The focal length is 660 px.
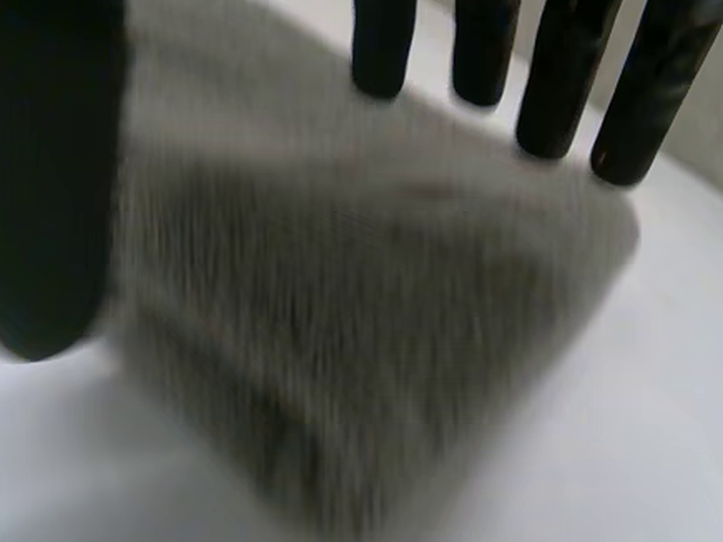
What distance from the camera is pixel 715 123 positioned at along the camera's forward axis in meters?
0.596

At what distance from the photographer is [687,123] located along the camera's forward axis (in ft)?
1.999

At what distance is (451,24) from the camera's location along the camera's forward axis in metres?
0.698

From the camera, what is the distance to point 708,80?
1.941ft
